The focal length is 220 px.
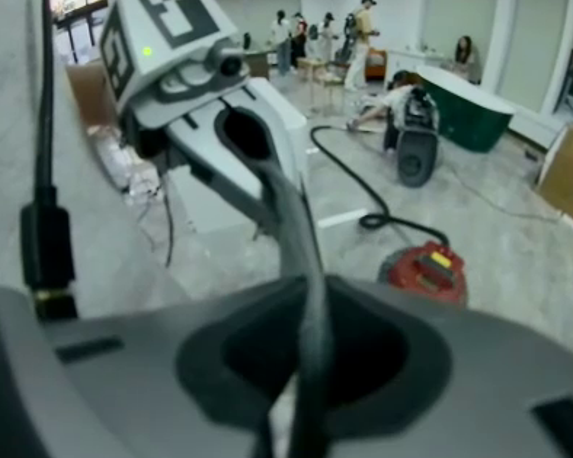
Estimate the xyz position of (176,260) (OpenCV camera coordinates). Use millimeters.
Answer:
(-635, 203, 1268)

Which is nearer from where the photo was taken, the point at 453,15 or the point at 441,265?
the point at 441,265

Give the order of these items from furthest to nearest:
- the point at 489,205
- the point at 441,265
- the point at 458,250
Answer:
the point at 489,205
the point at 458,250
the point at 441,265

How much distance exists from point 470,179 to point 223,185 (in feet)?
6.746

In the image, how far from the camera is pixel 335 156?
6.078 ft

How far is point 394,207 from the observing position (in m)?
1.361

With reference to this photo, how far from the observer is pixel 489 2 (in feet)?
3.715

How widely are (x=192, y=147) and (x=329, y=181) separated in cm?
156.9

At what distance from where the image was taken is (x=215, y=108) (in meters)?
0.153

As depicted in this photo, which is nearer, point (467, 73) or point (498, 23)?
point (498, 23)

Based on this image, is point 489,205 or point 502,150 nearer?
point 489,205

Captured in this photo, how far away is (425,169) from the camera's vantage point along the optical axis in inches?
54.67

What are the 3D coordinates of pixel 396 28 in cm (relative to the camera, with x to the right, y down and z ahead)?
(217.5, -399.1, 286.5)

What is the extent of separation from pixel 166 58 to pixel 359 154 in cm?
195.9

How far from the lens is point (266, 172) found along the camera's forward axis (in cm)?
16.3

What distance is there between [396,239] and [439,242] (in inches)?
10.37

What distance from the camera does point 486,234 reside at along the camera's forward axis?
1.090 metres

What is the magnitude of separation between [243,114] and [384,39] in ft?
18.001

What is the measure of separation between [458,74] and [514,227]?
291.2 cm

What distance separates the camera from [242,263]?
1223mm

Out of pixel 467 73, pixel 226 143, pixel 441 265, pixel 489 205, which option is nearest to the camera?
pixel 226 143

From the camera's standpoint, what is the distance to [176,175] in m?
1.076

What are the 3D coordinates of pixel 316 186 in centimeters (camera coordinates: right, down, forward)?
(22.0, -31.0, 160.0)
